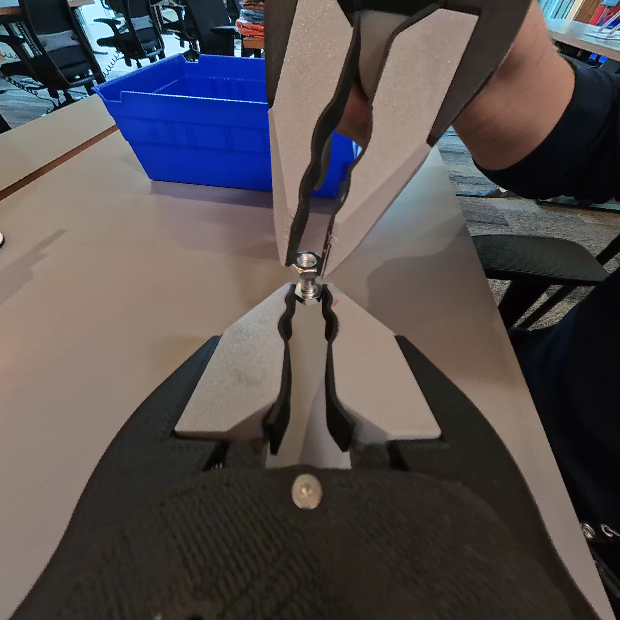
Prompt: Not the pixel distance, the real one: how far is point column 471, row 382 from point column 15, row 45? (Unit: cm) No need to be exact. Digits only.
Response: 325

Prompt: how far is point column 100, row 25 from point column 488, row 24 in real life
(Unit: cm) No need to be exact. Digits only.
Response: 509

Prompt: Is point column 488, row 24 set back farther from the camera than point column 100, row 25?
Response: no

